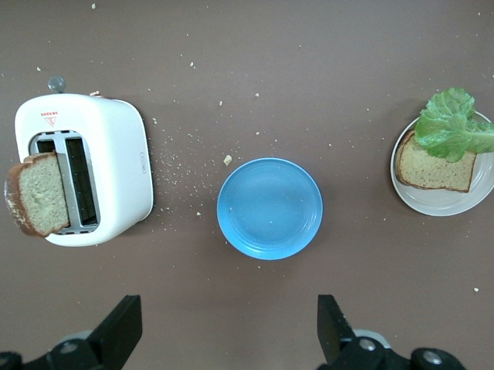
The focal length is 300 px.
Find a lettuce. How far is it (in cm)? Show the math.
Pixel: (448, 131)
Edge pixels: (443, 91), (462, 157)
Apparent size = √((462 − 443)² + (157 − 91)²) = 69 px
Physical size ≈ 11.8 cm
Depth = focal length × physical size / apparent size = 300 × 11.8 / 69 = 51.3 cm
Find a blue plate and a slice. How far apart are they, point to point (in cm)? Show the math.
Blue plate: pixel (270, 200), depth ≈ 57.7 cm
Slice: pixel (35, 196), depth ≈ 38.1 cm
Difference in the image plane ≈ 31.6 cm
Depth difference = 57.7 − 38.1 = 19.6 cm
Total distance = √(difference in the image plane² + depth difference²) = √(31.6² + 19.6²) = 37.2 cm
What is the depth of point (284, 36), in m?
0.527
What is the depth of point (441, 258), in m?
0.589
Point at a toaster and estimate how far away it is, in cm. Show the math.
Pixel: (95, 134)
Edge pixels: (74, 94), (98, 242)
Apparent size = √((98 − 74)² + (242 − 94)²) = 150 px
Physical size ≈ 21.3 cm
Depth = focal length × physical size / apparent size = 300 × 21.3 / 150 = 42.6 cm
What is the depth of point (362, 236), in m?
0.588
